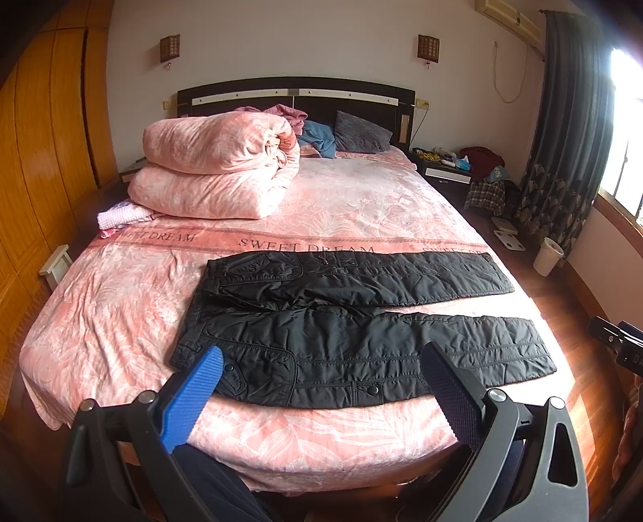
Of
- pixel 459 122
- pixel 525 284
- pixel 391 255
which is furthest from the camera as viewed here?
pixel 459 122

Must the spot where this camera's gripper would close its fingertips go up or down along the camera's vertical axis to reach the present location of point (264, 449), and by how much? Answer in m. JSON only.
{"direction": "down", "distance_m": 0.252}

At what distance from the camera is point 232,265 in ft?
2.068

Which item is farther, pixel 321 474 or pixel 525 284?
pixel 525 284

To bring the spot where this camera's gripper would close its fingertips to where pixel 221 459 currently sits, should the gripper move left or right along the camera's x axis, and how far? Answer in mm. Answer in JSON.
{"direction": "left", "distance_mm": 168}

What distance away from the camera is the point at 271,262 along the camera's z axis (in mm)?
653

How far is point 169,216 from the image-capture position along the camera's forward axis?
34.23 inches

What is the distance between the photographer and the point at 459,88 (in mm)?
1518

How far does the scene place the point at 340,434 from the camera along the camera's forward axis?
1.156 feet

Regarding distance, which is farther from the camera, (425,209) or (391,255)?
(425,209)

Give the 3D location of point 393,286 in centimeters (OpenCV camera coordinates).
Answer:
(18.5, 3.5, 61.2)

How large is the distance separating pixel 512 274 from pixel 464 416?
2.028 meters

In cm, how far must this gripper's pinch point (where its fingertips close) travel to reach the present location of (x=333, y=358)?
36.0

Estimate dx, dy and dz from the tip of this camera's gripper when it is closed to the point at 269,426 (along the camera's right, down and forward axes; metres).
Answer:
(-0.087, 0.228, 0.224)

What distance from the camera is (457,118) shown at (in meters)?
1.713

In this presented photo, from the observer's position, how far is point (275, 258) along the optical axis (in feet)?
2.190

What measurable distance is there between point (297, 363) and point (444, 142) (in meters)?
2.327

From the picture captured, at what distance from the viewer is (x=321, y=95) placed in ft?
5.217

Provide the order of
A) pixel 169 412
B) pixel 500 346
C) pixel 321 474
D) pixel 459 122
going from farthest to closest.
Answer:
pixel 459 122 > pixel 500 346 > pixel 321 474 > pixel 169 412

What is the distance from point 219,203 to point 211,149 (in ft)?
0.662

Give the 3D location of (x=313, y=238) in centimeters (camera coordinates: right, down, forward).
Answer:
(-2.6, -11.2, 79.8)

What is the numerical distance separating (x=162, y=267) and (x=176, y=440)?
729mm

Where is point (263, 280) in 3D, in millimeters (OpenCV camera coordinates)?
(-139, 18, 588)

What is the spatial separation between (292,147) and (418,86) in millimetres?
1482

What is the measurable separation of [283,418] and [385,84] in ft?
7.308

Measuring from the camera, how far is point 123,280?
58.1cm
